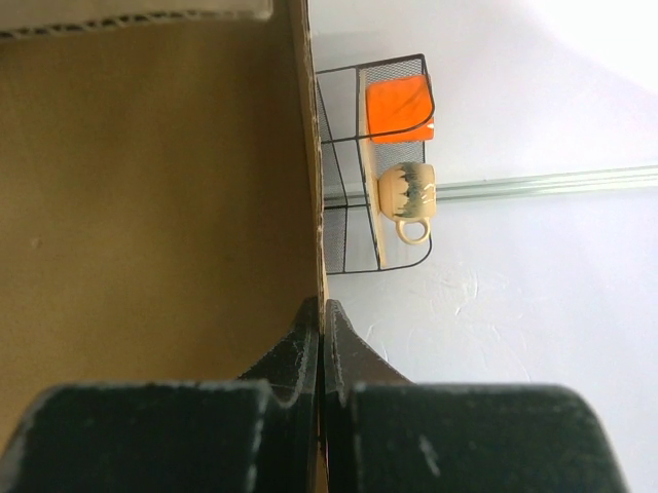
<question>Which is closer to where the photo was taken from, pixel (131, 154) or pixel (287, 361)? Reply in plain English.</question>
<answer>pixel (287, 361)</answer>
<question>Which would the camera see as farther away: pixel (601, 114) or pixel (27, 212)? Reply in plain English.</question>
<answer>It would be pixel (601, 114).</answer>
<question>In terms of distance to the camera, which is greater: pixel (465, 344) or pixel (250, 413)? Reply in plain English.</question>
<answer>Pixel (465, 344), by depth.</answer>
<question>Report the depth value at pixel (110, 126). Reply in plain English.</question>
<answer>Maybe 14.8 centimetres.</answer>
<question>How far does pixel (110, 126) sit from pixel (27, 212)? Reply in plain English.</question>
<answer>That's roughly 4.6 centimetres.</answer>
